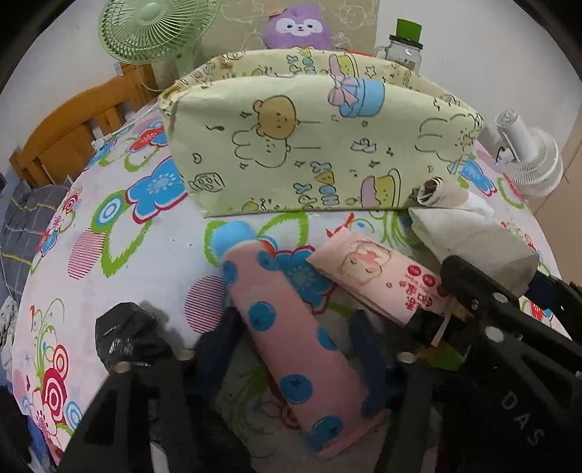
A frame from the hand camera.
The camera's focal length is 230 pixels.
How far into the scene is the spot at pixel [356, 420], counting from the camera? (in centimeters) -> 7.2 centimeters.
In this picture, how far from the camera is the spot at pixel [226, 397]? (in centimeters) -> 9.4 centimeters.
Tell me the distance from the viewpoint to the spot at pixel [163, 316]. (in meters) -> 0.120 meters.
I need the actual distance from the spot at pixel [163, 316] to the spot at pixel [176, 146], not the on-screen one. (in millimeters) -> 102 millimeters.
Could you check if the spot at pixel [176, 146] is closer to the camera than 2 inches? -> No.
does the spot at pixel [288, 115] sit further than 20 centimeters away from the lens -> No.
